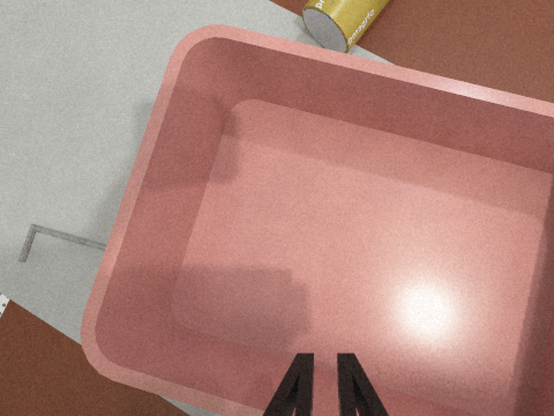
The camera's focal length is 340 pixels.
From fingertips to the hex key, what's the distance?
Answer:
approx 184 millimetres
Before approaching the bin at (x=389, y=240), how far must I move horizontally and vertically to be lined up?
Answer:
I'd say 35 millimetres right and 10 millimetres up.
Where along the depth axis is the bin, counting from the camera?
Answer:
I'd estimate 188 millimetres.
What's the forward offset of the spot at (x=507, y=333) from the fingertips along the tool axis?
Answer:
Looks like 76 millimetres.
